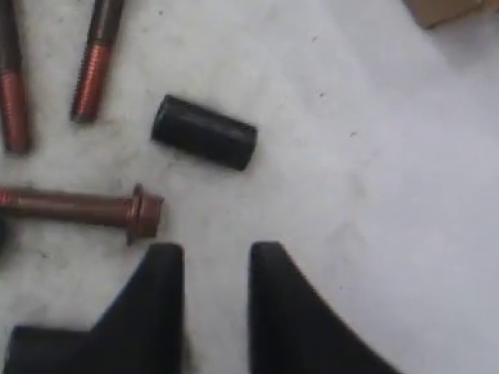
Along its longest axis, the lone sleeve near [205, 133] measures 3 cm.
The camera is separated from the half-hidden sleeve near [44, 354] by 19 cm.
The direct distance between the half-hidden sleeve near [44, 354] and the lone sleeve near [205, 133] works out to 8 cm.
